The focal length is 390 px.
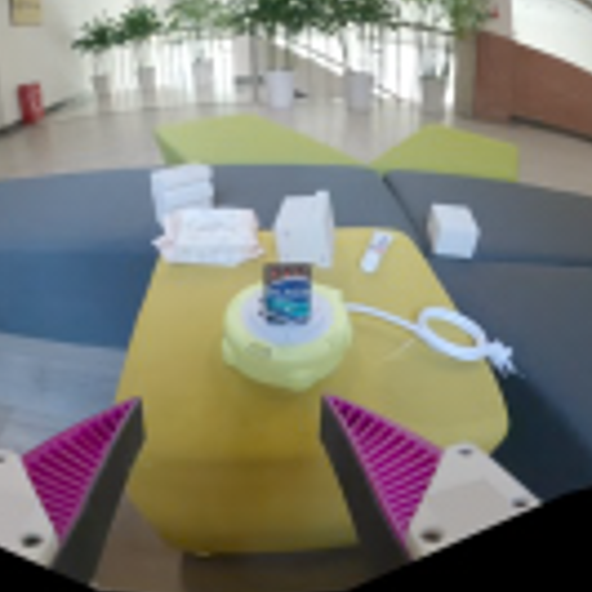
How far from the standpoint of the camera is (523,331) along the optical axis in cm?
53.8

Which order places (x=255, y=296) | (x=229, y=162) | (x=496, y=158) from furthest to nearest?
(x=496, y=158)
(x=229, y=162)
(x=255, y=296)

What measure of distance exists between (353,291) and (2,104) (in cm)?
533.2

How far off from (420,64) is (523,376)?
15.147 feet

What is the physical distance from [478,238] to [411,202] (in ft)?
0.66

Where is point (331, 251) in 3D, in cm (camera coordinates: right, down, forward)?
(5.4, -6.5, 57.8)

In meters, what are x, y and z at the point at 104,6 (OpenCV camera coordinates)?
(-3.366, -5.421, 5.126)

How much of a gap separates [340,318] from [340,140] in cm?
269.9

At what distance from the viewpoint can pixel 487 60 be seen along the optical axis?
3635 millimetres

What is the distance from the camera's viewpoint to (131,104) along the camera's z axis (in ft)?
14.67

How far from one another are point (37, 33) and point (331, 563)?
252.69 inches

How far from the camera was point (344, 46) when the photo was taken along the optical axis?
3751 millimetres

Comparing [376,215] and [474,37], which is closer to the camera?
[376,215]

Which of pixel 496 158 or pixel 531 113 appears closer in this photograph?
pixel 496 158

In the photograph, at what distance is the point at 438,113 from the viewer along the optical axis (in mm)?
4036

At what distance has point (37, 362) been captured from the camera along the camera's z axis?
87.9cm

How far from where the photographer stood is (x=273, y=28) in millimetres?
3412

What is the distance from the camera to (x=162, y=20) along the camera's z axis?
4.56m

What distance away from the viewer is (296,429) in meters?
0.36

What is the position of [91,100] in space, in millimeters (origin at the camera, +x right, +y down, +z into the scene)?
(-3288, -3218, 5179)

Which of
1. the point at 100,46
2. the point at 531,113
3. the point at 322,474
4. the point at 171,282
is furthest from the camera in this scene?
the point at 100,46

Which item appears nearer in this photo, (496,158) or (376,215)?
(376,215)

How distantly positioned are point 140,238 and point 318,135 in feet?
8.21
